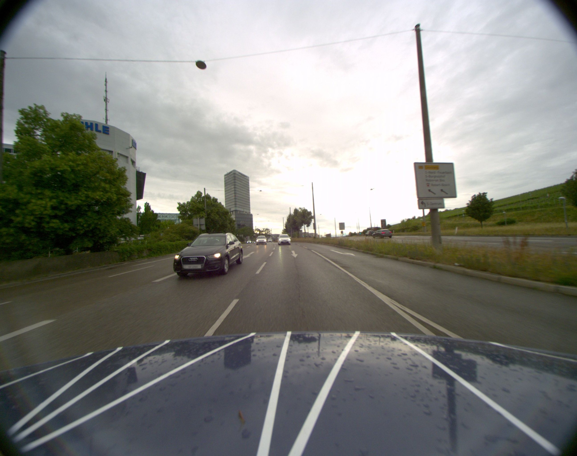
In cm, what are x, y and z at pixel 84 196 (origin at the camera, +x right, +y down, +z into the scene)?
(-1132, -189, 1116)

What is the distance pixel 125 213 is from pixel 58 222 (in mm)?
4874

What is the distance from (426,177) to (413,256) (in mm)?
3943

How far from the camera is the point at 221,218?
4091 cm

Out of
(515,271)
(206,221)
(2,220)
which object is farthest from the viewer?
(206,221)

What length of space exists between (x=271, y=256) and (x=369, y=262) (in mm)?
6567

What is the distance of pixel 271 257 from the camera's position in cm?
1342

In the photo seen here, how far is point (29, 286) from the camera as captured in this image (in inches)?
333

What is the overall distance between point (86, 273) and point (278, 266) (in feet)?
34.2

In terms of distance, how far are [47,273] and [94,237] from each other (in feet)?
10.2

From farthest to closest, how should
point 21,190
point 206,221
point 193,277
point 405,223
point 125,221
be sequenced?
point 405,223 → point 206,221 → point 125,221 → point 21,190 → point 193,277

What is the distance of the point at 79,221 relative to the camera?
11.1 meters

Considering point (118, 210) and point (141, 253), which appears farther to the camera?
point (141, 253)

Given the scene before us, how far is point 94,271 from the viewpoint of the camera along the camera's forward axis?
37.2ft

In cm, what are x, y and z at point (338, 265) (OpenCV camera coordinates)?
(232, 169, 966)

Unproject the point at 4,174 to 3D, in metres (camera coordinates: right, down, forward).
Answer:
(-14.61, -2.84, 10.38)

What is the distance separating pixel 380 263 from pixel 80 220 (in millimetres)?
16197

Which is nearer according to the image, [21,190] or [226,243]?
[226,243]

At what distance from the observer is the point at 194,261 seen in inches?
273

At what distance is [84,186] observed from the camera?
467 inches

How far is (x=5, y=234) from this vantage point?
8.92 meters

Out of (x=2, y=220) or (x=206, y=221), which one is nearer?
(x=2, y=220)

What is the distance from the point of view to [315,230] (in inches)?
1611
